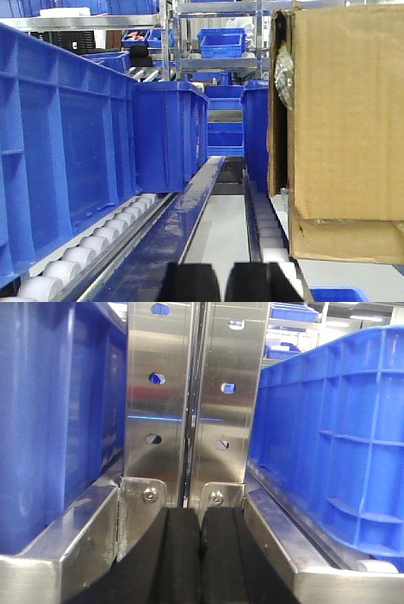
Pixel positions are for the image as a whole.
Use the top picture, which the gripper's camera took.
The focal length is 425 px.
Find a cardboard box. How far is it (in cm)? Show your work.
Location: (386, 124)
Edges: (391, 4), (391, 264)
Size in the image = 264 − 4 = 260 px
Real size ≈ 19.6 cm
Distance from the camera = focal length × real size / size in the image = 425 × 19.6 / 260 = 32.0 cm
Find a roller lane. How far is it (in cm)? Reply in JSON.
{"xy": [77, 270], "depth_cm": 34.0}
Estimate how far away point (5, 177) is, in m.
0.27
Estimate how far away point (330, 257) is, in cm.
34.7
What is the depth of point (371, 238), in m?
0.34
